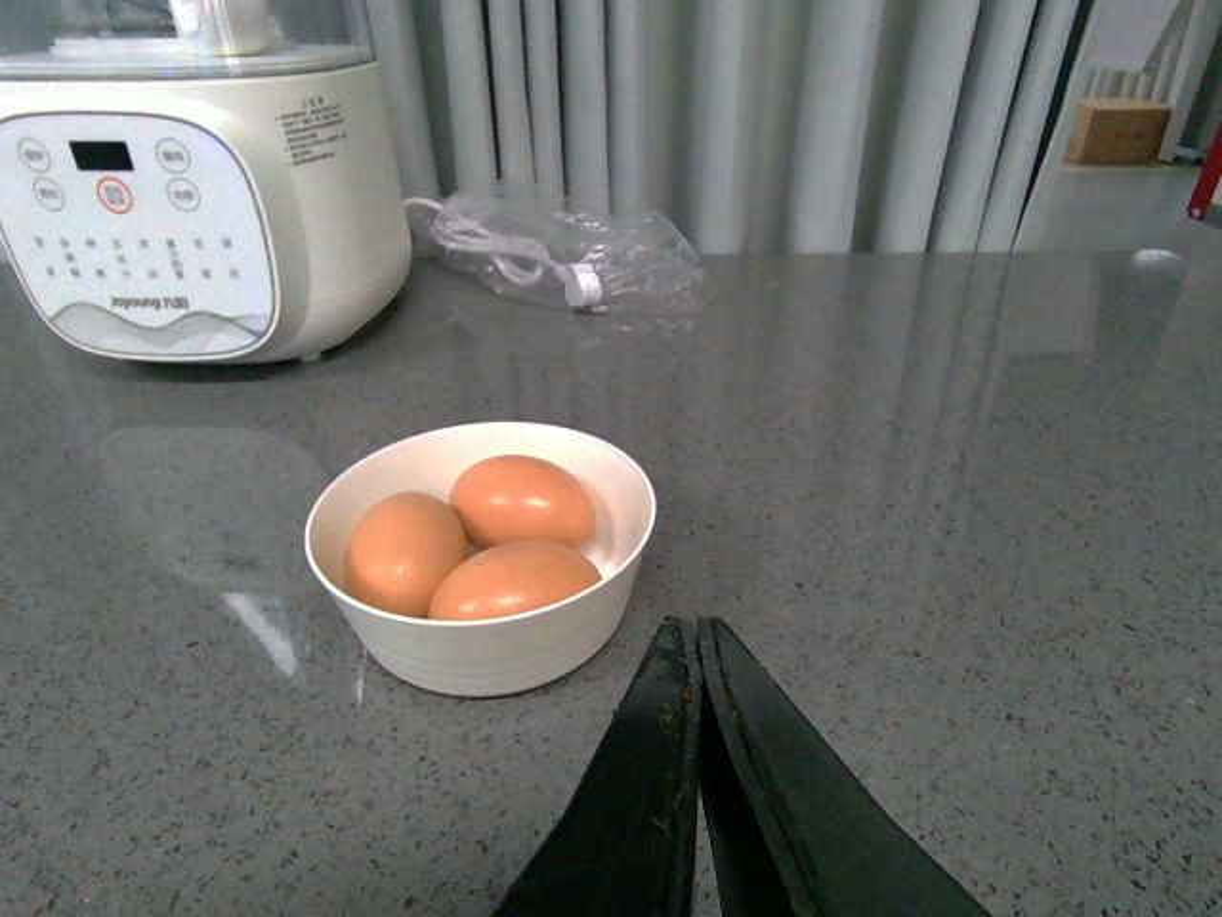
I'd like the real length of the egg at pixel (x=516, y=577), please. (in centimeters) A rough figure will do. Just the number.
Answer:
5
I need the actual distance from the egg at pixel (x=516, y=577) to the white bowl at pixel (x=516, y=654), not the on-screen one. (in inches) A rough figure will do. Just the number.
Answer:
1
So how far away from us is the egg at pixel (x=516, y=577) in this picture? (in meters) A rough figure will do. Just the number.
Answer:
0.24
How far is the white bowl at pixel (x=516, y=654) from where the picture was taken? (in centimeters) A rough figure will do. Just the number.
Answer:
23
